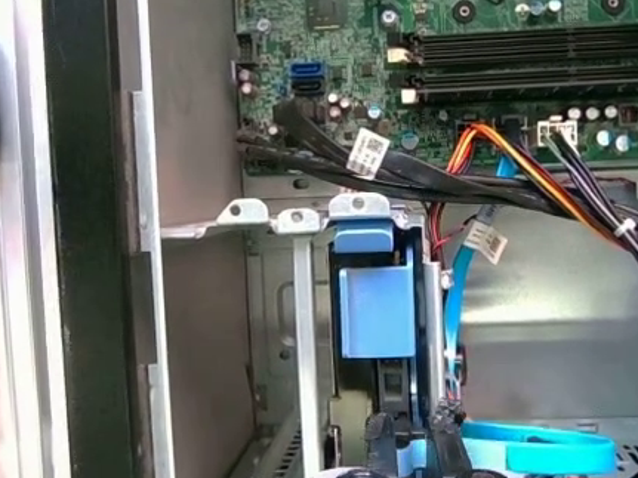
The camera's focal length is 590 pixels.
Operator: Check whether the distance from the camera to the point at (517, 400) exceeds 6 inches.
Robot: Yep.
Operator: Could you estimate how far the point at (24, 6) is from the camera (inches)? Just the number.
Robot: 14
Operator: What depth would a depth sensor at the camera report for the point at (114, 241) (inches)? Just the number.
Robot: 6
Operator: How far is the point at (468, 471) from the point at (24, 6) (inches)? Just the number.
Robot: 14
